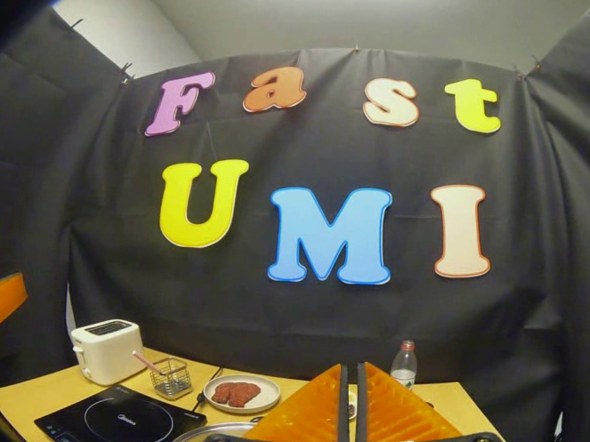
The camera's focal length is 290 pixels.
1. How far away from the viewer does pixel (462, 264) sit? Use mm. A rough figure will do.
692 millimeters.
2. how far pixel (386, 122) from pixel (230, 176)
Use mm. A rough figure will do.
543 millimeters.
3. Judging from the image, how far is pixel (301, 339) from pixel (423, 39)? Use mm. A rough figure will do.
2431 millimeters.
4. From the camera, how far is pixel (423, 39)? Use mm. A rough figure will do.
1674 millimeters.
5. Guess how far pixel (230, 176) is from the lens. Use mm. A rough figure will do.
904 millimeters.
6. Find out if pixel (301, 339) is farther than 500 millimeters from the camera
Yes.
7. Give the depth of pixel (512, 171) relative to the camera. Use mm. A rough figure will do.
703 millimeters.
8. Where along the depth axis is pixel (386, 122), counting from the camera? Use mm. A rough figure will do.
858 millimeters.
